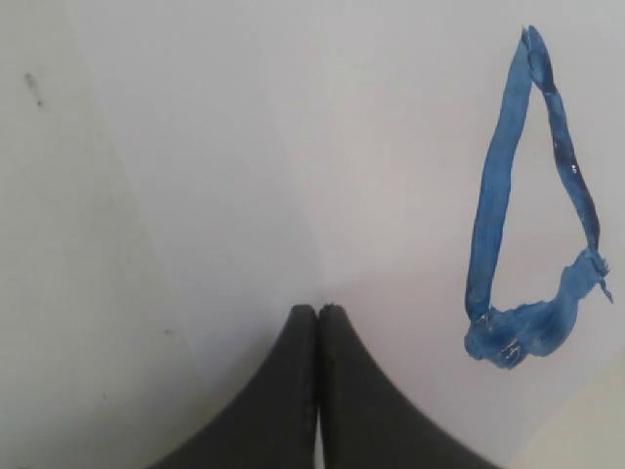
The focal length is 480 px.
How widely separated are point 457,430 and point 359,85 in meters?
0.115

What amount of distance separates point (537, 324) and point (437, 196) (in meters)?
0.069

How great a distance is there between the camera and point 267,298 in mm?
126

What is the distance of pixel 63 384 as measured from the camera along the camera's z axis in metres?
0.101

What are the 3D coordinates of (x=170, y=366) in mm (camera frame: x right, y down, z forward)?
(-33, 36, 112)

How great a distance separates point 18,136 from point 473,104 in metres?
0.143

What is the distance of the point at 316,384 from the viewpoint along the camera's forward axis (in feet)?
0.304

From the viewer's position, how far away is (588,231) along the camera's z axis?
0.208m

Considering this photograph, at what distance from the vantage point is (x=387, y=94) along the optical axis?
15.4 centimetres

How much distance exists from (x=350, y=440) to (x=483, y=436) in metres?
0.120

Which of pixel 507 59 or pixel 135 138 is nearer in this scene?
pixel 135 138

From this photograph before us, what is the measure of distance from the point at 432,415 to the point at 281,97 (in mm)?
108

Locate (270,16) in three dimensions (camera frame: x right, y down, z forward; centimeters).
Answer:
(-1.1, -5.5, 13.6)

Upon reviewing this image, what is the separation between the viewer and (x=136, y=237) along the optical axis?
0.111 m

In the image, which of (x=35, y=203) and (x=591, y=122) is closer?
(x=35, y=203)

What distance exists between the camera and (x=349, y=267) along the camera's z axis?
0.140 metres

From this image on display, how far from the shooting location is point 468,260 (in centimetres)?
16.7

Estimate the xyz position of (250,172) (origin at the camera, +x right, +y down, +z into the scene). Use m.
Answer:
(-0.016, -0.011, 0.127)

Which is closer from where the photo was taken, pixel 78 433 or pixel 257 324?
pixel 78 433

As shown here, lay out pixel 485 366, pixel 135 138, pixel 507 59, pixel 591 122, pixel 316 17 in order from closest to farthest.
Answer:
pixel 135 138 → pixel 316 17 → pixel 485 366 → pixel 507 59 → pixel 591 122

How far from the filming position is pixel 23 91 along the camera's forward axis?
102mm

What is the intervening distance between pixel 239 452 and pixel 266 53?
0.341 feet

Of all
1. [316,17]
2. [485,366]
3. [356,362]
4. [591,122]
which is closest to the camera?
[356,362]
